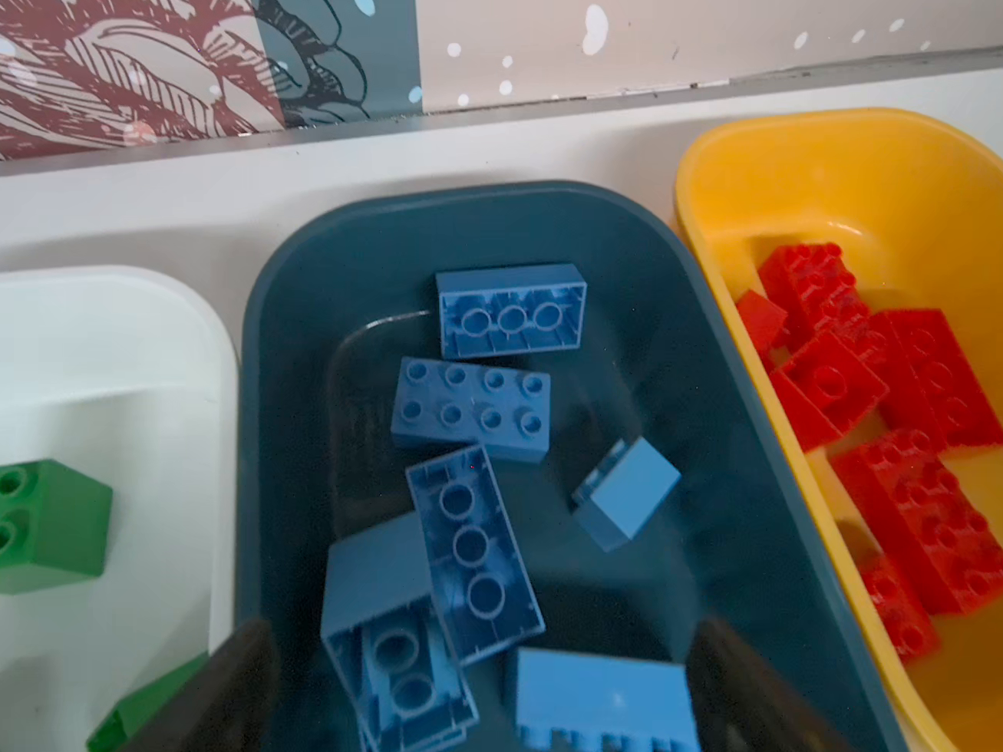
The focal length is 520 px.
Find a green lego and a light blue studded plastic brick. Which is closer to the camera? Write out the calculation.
Green lego: pixel (17, 536), depth ≈ 15.8 cm
Light blue studded plastic brick: pixel (457, 402), depth ≈ 21.1 cm
Compare the depths: 15.8 < 21.1
Closer: green lego
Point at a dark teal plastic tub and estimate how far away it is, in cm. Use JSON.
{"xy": [728, 555], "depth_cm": 18.6}
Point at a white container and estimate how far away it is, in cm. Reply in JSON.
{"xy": [78, 367], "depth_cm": 20.8}
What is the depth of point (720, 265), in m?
0.27
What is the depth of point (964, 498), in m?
0.21
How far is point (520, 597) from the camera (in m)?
0.18
